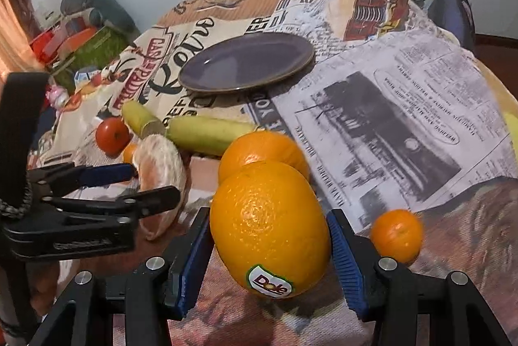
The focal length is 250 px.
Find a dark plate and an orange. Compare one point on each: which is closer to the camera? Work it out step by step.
Dark plate: pixel (259, 59), depth ≈ 34.8 cm
Orange: pixel (268, 224), depth ≈ 8.9 cm
Comparison: 8.9 < 34.8
Closer: orange
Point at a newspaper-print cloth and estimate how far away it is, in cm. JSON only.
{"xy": [396, 117], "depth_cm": 22.3}
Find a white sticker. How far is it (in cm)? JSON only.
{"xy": [268, 284], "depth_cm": 8.8}
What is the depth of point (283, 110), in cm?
26.8
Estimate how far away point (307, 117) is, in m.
0.253
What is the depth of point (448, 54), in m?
0.264
